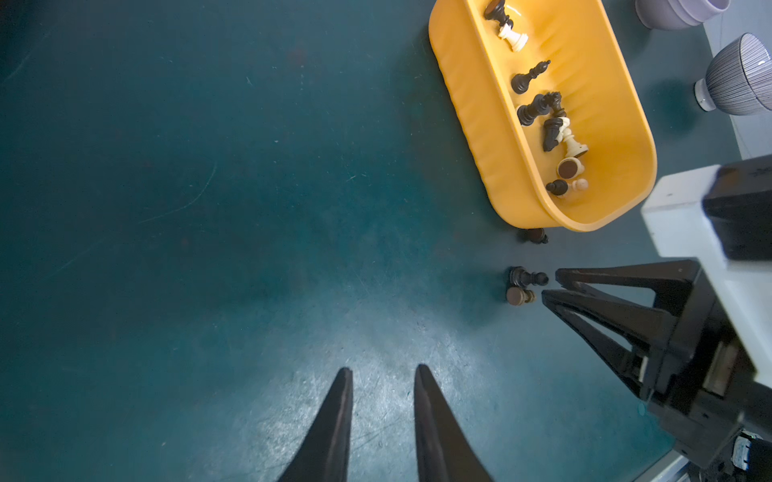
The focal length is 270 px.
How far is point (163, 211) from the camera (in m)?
0.167
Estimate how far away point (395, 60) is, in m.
0.243
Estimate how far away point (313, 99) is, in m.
0.211
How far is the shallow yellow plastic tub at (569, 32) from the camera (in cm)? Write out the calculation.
Actual size ≈ 16.5 cm
Opposite edges: (465, 134), (628, 72)
Size in pixels = √((628 − 465)² + (134 − 72)²) = 174 px
Depth = focal length × actual size ÷ size in pixels = 270 × 16.5 ÷ 174 = 25.6 cm
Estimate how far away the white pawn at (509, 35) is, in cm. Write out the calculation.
Actual size ≈ 3.1 cm
Opposite edges: (499, 29), (524, 45)
Size in pixels = √((524 − 499)² + (45 − 29)²) = 30 px
Depth = focal length × actual size ÷ size in pixels = 270 × 3.1 ÷ 30 = 27.9 cm
